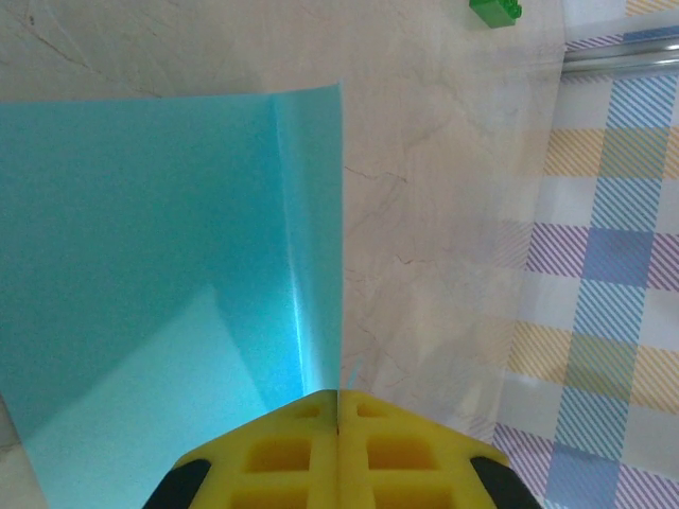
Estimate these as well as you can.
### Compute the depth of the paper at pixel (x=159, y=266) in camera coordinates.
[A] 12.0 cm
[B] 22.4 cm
A

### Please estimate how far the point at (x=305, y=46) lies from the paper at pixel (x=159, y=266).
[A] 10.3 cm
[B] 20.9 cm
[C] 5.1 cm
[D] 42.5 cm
A

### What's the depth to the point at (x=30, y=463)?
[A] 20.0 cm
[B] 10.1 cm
B

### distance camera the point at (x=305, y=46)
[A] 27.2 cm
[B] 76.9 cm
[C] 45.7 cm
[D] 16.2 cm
D

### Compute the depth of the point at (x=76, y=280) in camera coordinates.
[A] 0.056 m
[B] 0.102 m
B

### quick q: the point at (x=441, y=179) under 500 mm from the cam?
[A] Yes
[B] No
A

